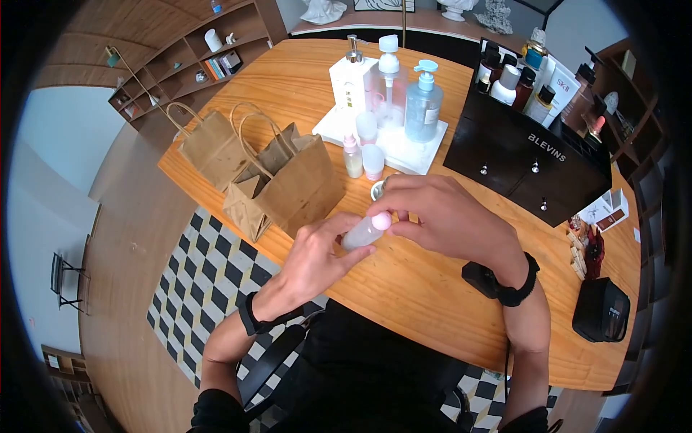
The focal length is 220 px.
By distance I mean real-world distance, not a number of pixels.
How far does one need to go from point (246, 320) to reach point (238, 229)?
202 mm

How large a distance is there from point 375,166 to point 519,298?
30.6cm

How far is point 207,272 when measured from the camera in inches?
46.64

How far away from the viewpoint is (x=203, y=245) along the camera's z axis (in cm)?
126.6

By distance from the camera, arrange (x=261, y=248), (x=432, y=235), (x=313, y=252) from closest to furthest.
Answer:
(x=432, y=235)
(x=313, y=252)
(x=261, y=248)

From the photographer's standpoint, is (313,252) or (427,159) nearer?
(313,252)

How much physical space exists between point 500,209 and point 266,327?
0.446 meters

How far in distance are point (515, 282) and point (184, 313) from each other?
167.3 centimetres

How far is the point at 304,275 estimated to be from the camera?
0.821 ft

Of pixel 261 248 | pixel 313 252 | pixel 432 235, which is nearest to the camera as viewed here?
pixel 432 235

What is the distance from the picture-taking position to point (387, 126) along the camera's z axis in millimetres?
433

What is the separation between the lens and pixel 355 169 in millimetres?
395

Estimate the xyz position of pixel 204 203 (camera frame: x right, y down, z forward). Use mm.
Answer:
(-337, -31, 461)

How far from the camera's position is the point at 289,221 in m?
0.314

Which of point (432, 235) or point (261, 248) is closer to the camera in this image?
point (432, 235)

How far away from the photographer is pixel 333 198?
0.380 m

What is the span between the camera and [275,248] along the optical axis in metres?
0.377

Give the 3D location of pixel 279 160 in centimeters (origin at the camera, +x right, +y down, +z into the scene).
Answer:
(-9.2, -8.0, 30.4)

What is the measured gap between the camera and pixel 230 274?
1.162 metres

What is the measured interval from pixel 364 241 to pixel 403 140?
0.250 m

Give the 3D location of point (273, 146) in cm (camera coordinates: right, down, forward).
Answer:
(-9.7, -9.6, 28.5)

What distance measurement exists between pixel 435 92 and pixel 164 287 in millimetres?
1884
